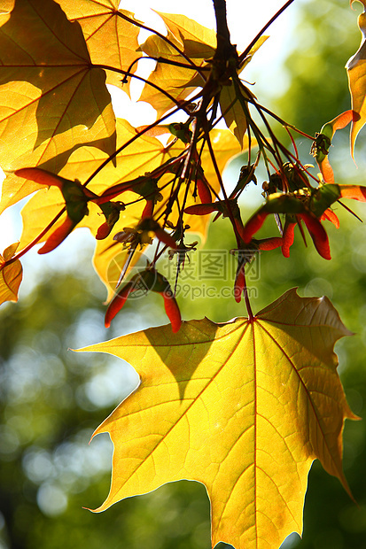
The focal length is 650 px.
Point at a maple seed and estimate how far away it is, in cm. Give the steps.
Location: (146, 286)
Edges: (115, 295), (175, 297)
Span in the image = sqrt((175 - 115)^2 + (297 - 295)^2) = 60 px
Physical span: about 2.0 cm
Depth = focal length * physical span / span in the image = 650 * 2.0 / 60 = 21.7 cm
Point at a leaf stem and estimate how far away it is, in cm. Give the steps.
Location: (160, 36)
Edges: (117, 11), (198, 66)
Span in the image = sqrt((198 - 117)^2 + (66 - 11)^2) = 98 px
Physical span: about 3.6 cm
Depth = focal length * physical span / span in the image = 650 * 3.6 / 98 = 23.9 cm
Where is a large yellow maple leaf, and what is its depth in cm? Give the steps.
Location: (233, 414)
Edges: (97, 510), (347, 332)
Span in the image = sqrt((347 - 97)^2 + (510 - 332)^2) = 307 px
Physical span: about 11.7 cm
Depth = focal length * physical span / span in the image = 650 * 11.7 / 307 = 24.8 cm
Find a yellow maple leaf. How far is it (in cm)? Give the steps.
Location: (113, 176)
Edges: (21, 236), (236, 141)
Span in the image = sqrt((236 - 21)^2 + (236 - 141)^2) = 235 px
Physical span: about 11.2 cm
Depth = focal length * physical span / span in the image = 650 * 11.2 / 235 = 31.0 cm
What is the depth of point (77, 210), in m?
0.21
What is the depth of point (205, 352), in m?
0.25
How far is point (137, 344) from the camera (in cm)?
24.4
